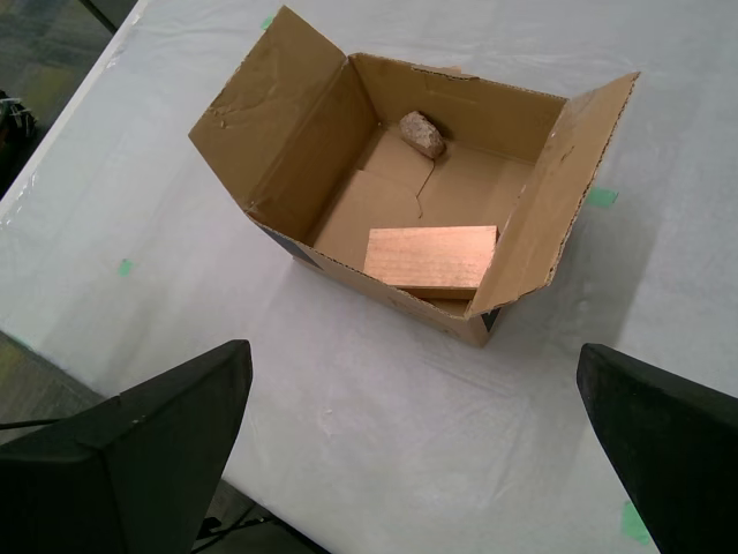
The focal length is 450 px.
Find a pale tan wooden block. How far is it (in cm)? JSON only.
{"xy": [431, 262], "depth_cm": 41.5}
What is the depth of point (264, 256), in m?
0.53
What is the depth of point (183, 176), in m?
0.63
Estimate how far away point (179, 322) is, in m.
0.54
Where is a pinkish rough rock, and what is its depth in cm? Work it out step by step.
Pixel: (419, 132)
Edges: (403, 117), (440, 154)
Span in pixels = √((440 − 403)² + (154 − 117)²) = 52 px
Physical span ≈ 6.0 cm
Depth = focal length × physical span / span in pixels = 450 × 6.0 / 52 = 51.9 cm
